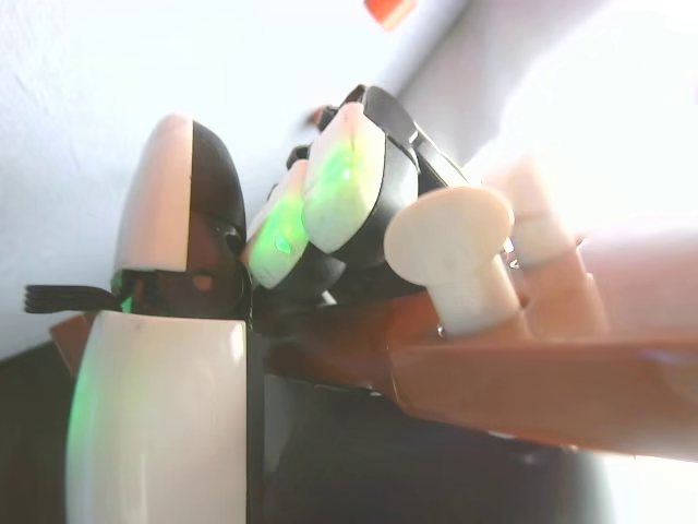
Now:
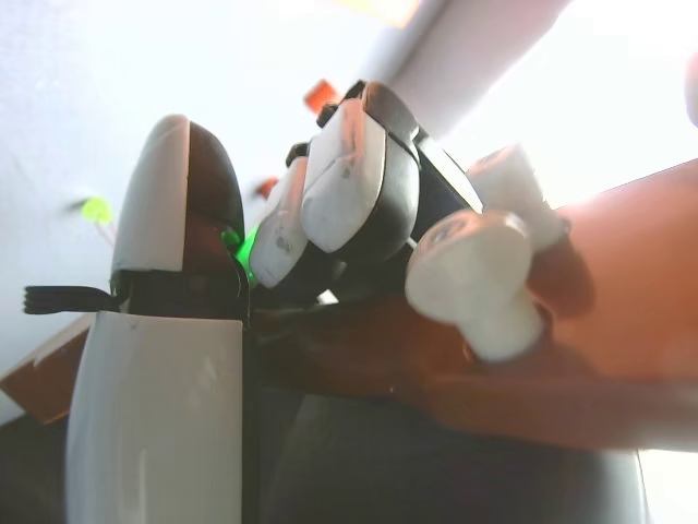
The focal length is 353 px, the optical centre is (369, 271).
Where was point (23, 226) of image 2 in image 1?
[48, 150]
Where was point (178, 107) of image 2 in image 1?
[197, 7]
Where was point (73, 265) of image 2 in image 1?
[114, 192]
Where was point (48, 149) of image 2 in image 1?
[49, 62]
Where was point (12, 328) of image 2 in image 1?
[68, 247]
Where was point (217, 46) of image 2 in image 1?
out of view
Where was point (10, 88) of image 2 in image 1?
out of view
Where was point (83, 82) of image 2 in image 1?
out of view
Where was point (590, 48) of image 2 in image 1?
out of view
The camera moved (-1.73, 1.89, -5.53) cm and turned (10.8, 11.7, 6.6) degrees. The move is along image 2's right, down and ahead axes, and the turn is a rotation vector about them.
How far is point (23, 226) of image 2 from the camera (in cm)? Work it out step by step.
In image 1: (48, 150)
Lens distortion: too large to triangulate
Depth ≈ 24.6 cm
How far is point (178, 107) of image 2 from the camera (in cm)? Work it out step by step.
In image 1: (197, 7)
Lens distortion: small
Corrected for the turn = (197, 7) rotated by (-10.8, -11.7, -6.6) degrees = (96, 97)
Shift in x = 96 - 178 = -82 px
Pixels from centre = 96 - 369 = -273 px
Depth = (focal length * move right - pixels from centre * move ahead) / shift = (353 * (-1.73) - (-273) * (-5.53)) / (-82) = (-610.69 - 1509.69) / (-82) = -2120.38 / (-82) = 25.9 cm
